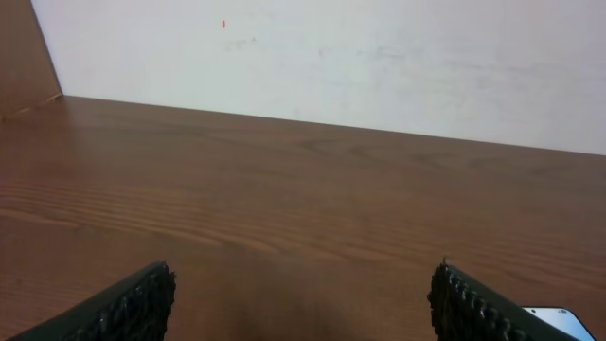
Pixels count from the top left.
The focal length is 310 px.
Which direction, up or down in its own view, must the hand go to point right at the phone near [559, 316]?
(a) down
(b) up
(a) down
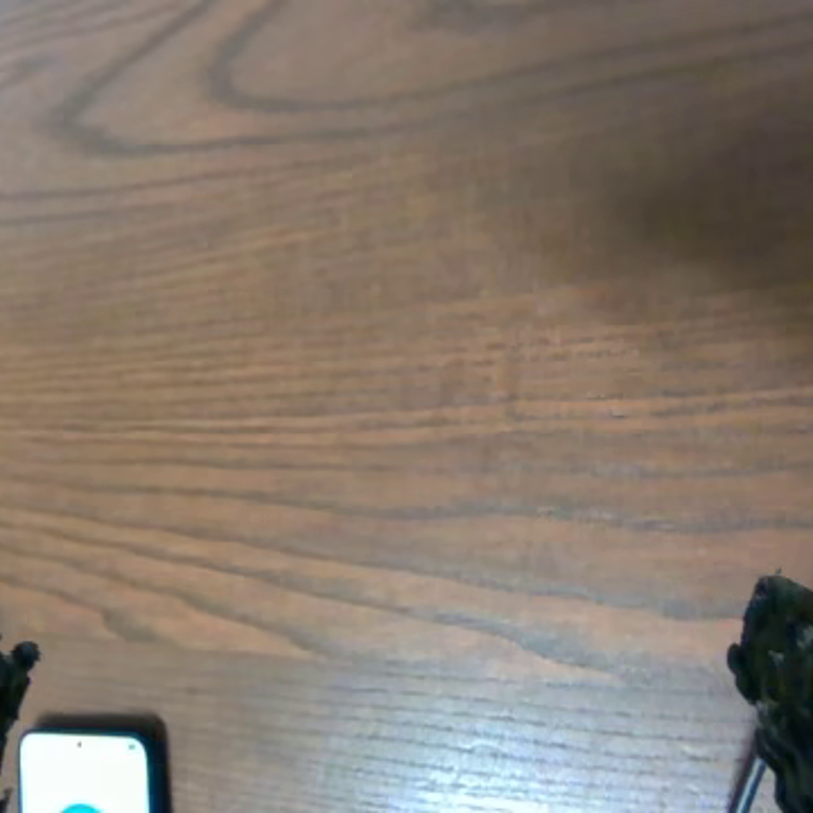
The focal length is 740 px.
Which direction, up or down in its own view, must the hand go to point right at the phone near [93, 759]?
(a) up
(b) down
(b) down
